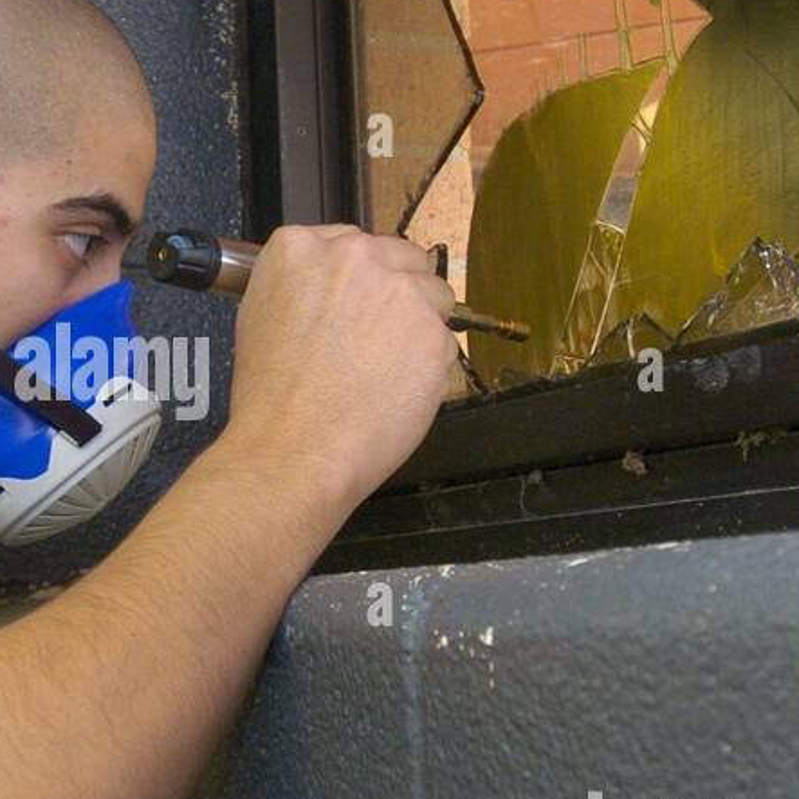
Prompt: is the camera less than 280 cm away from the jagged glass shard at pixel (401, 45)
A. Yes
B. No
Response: A.

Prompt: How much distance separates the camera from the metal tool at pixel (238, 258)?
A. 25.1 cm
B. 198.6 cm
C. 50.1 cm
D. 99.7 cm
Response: D.

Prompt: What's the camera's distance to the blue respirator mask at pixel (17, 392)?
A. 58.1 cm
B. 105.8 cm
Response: B.

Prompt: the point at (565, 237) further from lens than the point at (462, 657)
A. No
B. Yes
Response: B.

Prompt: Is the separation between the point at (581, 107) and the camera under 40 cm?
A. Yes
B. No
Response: B.

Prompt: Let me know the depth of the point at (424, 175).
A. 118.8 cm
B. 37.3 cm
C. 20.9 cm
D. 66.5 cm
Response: A.

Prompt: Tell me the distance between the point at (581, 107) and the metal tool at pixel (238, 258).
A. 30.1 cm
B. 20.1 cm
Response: B.

